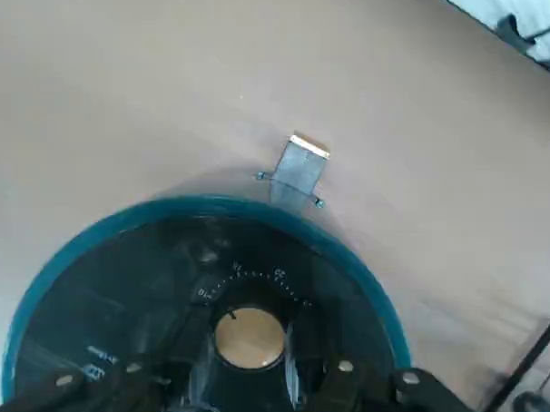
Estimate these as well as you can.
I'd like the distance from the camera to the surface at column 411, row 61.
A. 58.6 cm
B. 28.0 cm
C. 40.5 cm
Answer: C
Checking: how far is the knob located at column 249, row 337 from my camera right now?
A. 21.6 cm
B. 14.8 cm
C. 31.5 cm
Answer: B
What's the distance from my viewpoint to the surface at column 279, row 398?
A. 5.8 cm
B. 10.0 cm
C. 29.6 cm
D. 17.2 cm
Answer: D
